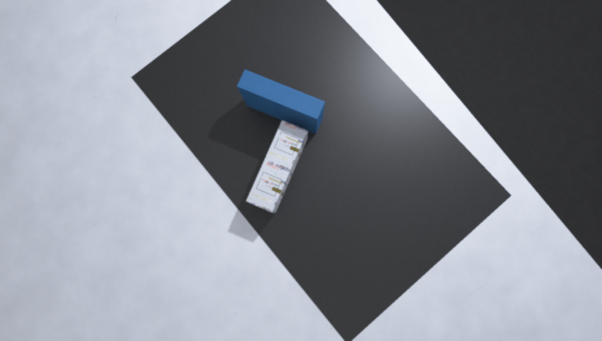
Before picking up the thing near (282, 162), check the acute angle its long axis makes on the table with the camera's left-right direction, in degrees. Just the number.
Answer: 67
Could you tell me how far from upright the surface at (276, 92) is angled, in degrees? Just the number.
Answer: 90
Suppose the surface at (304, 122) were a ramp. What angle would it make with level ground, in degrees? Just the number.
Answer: 90
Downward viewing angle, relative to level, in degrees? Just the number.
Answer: 82
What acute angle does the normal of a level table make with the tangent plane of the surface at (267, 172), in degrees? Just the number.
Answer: 90
